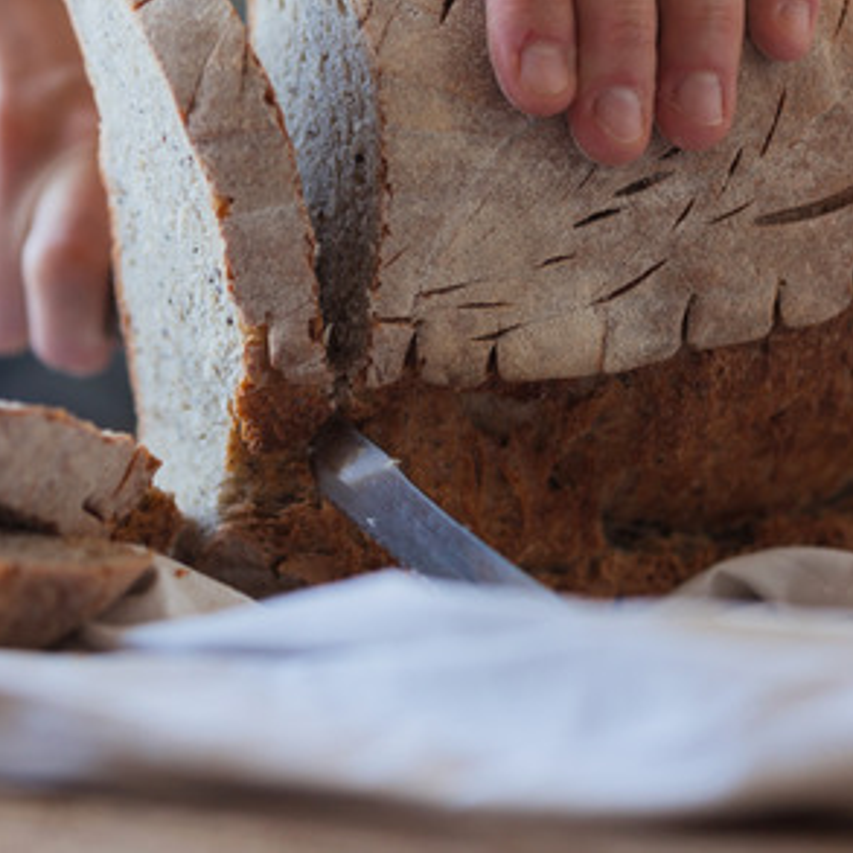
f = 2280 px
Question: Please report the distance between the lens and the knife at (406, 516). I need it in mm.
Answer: 438 mm

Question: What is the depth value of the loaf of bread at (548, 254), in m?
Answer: 0.465 m

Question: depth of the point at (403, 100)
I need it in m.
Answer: 0.460 m

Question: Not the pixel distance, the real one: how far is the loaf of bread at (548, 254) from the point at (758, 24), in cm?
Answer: 6.7 cm

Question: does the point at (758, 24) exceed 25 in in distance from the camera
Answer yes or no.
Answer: no

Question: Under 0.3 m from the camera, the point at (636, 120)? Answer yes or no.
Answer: no

